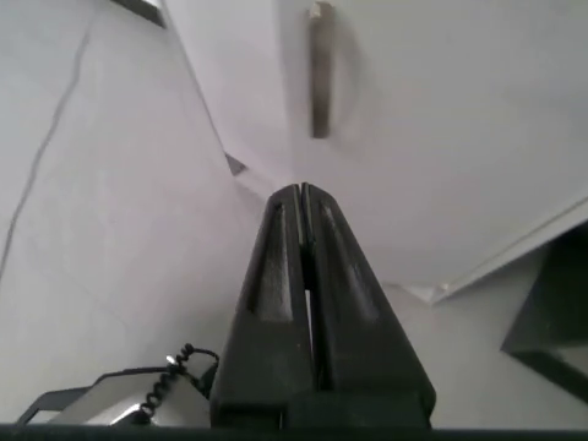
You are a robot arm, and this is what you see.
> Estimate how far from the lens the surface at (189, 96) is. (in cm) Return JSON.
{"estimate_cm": 112}
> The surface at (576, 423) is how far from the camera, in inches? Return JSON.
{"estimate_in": 30}
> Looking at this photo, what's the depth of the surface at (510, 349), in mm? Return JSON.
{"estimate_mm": 789}
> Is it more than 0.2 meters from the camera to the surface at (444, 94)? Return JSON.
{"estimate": true}
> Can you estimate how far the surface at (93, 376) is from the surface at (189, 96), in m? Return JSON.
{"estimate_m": 0.77}
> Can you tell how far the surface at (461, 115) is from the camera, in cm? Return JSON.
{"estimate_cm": 34}
